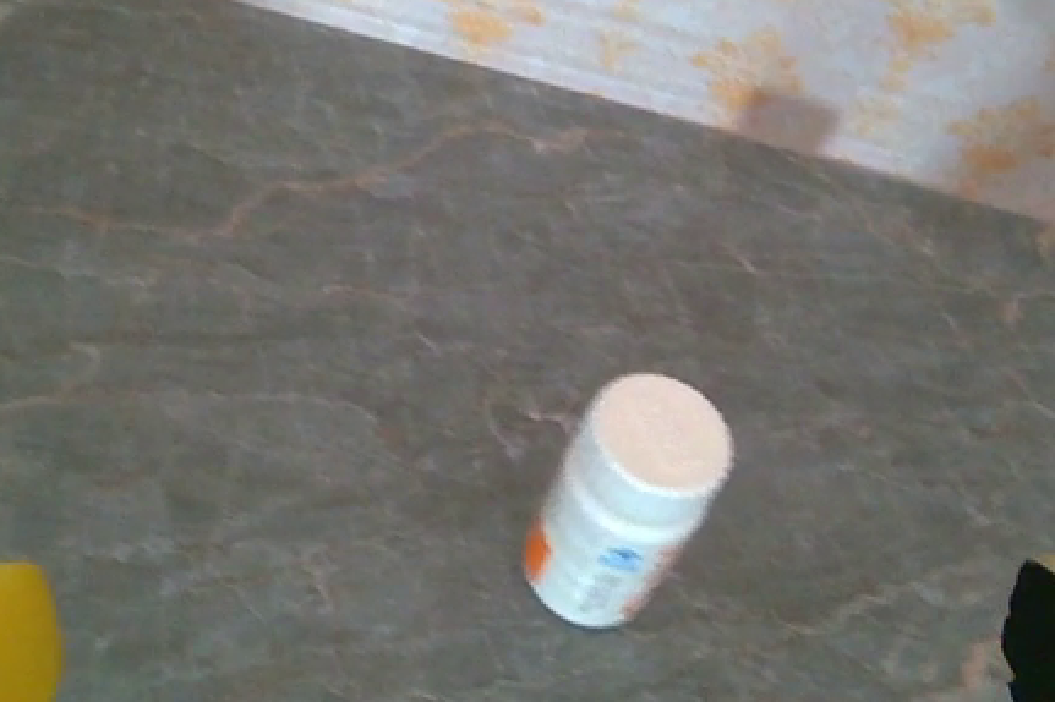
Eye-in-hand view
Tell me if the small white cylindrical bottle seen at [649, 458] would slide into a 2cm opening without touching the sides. no
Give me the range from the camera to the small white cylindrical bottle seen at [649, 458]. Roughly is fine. The depth is 26cm.
